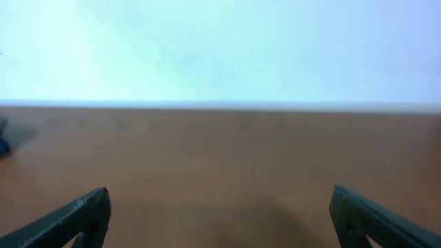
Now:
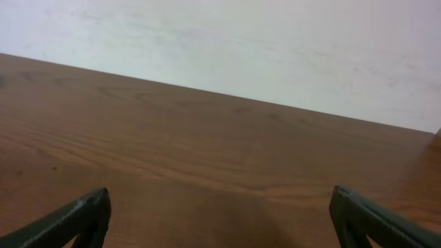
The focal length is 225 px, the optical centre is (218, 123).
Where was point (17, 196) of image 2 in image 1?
hidden
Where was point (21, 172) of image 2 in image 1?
hidden
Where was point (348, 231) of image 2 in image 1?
on the gripper
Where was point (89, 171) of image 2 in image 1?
[125, 202]
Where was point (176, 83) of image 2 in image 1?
[186, 105]
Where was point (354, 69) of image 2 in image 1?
[352, 66]
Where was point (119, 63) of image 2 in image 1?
[134, 95]
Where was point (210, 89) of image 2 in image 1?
[219, 106]
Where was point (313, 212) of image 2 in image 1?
[325, 213]
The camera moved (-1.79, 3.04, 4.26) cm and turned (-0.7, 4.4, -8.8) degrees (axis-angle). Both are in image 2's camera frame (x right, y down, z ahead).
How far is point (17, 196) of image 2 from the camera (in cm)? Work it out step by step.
Match in image 1: hidden, so can't triangulate
Depth by eye ≈ 26.3 cm
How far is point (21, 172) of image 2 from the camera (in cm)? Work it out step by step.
Match in image 1: hidden, so can't triangulate
Depth by eye ≈ 29.2 cm
